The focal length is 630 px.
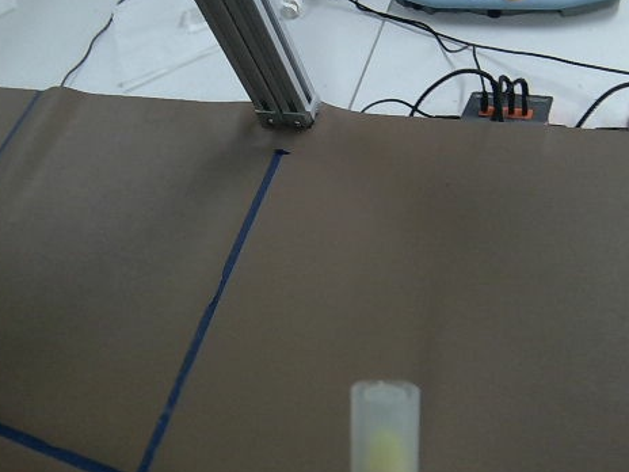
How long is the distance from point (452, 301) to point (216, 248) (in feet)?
0.782

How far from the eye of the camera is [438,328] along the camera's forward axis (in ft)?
1.672

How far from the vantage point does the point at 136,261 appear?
64.8 cm

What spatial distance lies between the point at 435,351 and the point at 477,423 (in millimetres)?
63

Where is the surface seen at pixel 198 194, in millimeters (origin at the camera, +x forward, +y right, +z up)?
(667, -123, 44)

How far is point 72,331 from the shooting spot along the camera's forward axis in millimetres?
626

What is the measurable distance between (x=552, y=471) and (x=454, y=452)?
67mm

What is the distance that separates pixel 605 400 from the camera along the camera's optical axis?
17.50 inches

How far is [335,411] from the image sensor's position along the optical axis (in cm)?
50.2

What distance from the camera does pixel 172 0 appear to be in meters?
1.055

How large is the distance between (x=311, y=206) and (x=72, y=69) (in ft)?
2.083

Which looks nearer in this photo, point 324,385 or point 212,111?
point 324,385

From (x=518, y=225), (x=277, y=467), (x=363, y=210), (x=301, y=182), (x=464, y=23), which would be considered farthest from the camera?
(x=464, y=23)

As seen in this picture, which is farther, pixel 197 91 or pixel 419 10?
pixel 197 91

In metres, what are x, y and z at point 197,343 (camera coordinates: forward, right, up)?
(0.575, -0.106, -0.097)

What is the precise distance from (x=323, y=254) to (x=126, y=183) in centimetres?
26.6

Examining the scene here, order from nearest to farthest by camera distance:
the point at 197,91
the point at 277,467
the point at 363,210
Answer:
the point at 277,467, the point at 363,210, the point at 197,91

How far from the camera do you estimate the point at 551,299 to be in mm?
493

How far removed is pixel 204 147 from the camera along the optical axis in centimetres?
70.1

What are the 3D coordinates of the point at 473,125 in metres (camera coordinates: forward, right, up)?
(0.600, 0.154, 0.107)

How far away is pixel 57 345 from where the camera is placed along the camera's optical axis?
0.624 m

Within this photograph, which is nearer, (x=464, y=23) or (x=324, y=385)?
(x=324, y=385)

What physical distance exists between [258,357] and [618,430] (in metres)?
0.284
